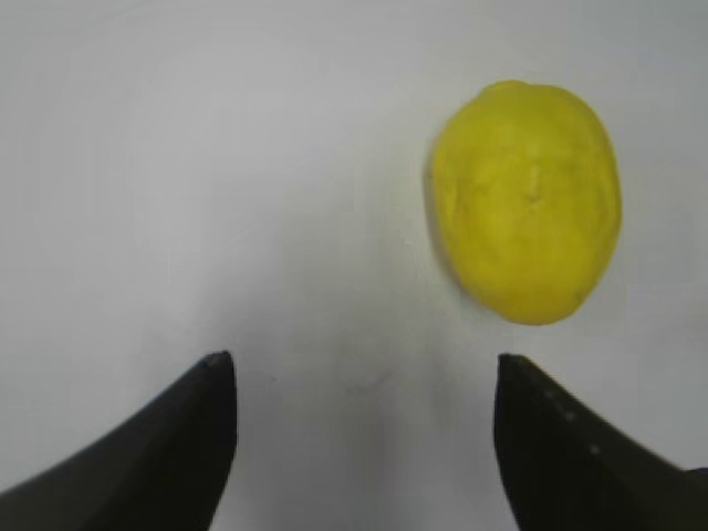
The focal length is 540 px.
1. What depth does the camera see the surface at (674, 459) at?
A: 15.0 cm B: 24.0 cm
B
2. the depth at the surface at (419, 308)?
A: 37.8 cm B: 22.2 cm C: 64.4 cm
B
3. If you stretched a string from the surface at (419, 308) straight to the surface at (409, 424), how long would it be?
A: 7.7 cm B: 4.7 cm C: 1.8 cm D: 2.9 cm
B
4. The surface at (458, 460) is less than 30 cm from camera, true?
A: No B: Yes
B
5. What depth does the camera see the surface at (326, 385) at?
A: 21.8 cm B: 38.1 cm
A
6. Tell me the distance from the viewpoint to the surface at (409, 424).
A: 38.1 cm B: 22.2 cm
B
